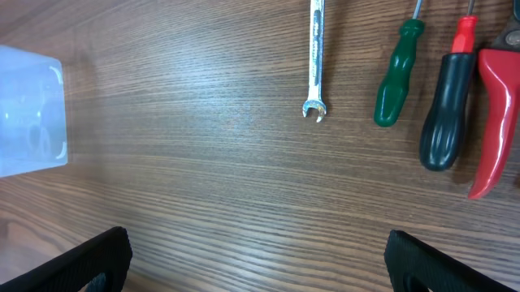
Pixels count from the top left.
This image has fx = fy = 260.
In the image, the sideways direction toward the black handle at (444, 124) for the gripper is right.
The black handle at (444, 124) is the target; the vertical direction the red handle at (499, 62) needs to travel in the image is down.
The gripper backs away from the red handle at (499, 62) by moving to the left.
